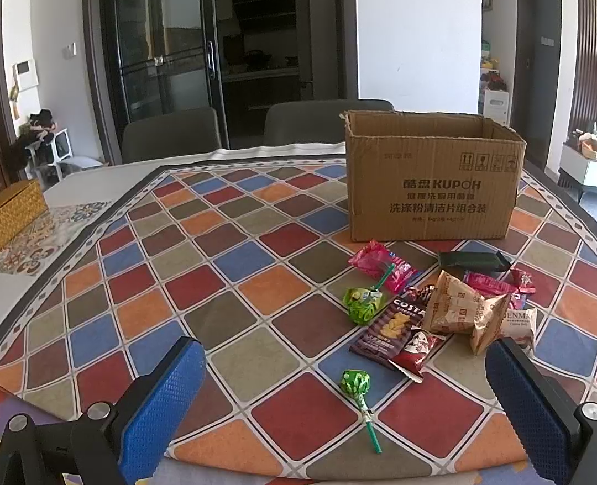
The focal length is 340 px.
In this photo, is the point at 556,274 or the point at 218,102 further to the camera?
the point at 218,102

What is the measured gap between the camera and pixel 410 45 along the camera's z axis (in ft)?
4.291

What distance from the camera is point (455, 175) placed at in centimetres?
37.9

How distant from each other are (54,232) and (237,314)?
56.0cm

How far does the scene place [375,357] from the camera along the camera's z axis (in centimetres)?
28.6

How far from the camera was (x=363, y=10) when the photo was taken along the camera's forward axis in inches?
49.24

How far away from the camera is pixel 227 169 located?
2.575ft

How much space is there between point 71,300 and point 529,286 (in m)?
0.609

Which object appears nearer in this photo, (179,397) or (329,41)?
(179,397)

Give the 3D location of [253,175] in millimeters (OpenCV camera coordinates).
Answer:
(-99, -144, 723)

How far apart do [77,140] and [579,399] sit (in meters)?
2.466

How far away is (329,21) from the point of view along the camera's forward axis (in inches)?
55.99

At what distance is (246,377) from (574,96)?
2855 millimetres

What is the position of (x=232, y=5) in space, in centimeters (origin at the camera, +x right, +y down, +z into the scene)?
(-81.0, -257.0, 301.9)

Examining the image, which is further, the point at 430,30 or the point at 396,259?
the point at 430,30

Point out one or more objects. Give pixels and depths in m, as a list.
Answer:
- checked cloth (250, 286): 0.403 m
- open cardboard box (433, 176): 0.384 m
- bench (90, 194): 0.794 m
- green lollipop (358, 384): 0.250 m

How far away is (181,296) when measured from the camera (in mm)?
399

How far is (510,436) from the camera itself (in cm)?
19.3
